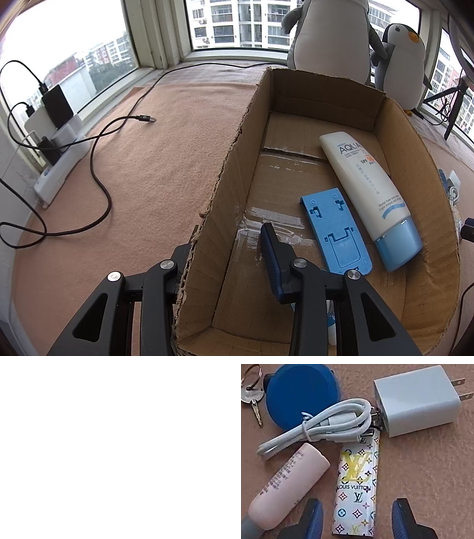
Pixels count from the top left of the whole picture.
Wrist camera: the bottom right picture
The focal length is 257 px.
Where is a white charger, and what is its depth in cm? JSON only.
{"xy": [417, 400], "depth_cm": 14.6}
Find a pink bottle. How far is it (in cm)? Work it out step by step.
Pixel: (289, 488)
Edges: (264, 486), (291, 510)
Apparent span = √((291 − 264)² + (510 − 486)²) = 36 px
Physical span ≈ 2.0 cm
Distance = focal length × physical span / apparent span = 257 × 2.0 / 36 = 14.3 cm
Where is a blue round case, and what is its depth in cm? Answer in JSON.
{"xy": [302, 396], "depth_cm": 15.8}
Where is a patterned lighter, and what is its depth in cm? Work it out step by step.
Pixel: (356, 490)
Edges: (337, 480), (376, 483)
Apparent span = √((376 − 337)² + (483 − 480)²) = 39 px
Physical span ≈ 2.2 cm
Distance = focal length × physical span / apparent span = 257 × 2.2 / 39 = 14.5 cm
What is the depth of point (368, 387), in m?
0.182
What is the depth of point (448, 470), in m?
0.147
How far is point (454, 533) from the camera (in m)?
0.129
